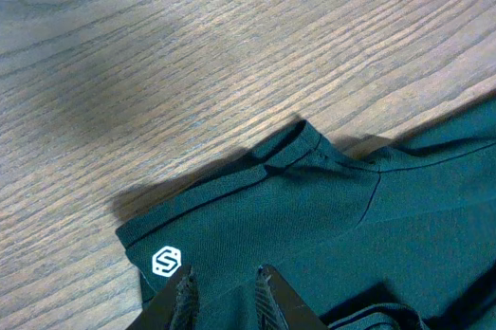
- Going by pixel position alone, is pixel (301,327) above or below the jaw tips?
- Below.
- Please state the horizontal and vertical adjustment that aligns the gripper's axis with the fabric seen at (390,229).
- Right: 12.5 cm, then down: 7.1 cm.
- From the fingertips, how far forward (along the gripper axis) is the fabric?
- Approx. 12.1 cm.
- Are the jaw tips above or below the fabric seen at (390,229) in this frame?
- Below.
